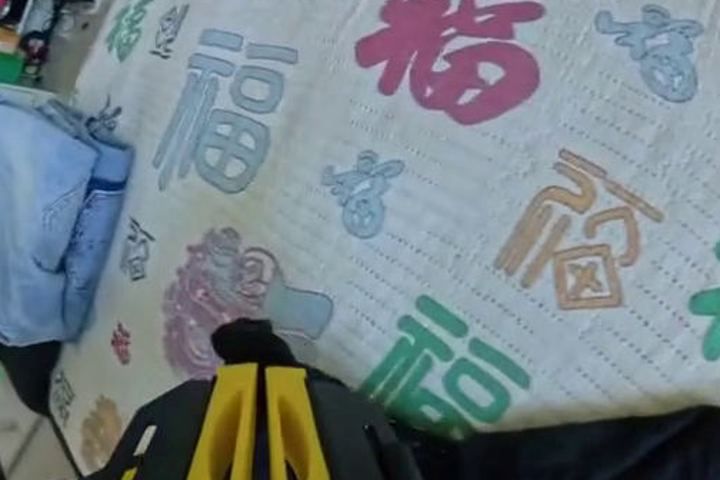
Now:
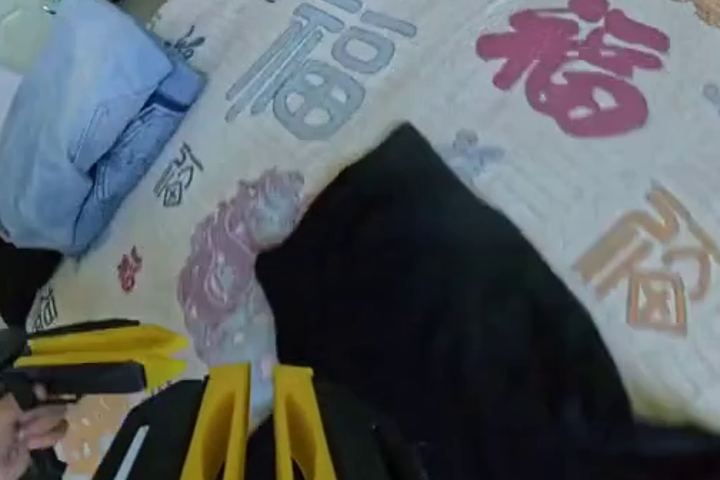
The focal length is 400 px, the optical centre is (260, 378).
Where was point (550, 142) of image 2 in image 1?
[446, 138]
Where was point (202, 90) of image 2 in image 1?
[132, 163]
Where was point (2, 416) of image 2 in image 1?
moved
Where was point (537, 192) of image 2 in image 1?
[445, 196]
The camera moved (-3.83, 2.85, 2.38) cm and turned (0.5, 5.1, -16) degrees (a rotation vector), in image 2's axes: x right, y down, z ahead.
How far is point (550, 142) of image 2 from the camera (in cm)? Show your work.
Same point in image 1: (446, 138)
Lens distortion: too large to triangulate
Estimated depth ≈ 14.3 cm
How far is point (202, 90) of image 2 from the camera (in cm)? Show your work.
Same point in image 1: (132, 163)
Lens distortion: too large to triangulate
Estimated depth ≈ 31.9 cm
